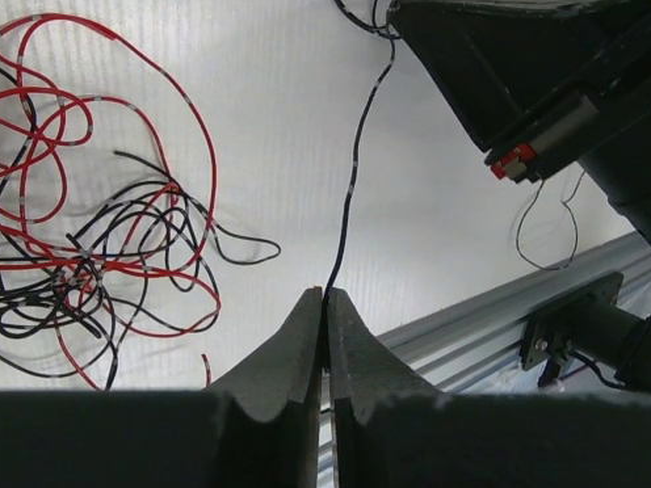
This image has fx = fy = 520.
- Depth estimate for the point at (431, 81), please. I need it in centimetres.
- ~30.0 cm
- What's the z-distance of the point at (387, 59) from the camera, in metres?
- ~0.274 m
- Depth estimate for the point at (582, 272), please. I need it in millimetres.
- ~565 mm
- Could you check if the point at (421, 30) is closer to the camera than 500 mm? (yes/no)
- yes
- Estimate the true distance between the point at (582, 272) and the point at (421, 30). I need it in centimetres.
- ~42.7 cm
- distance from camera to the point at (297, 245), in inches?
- ~11.3 in
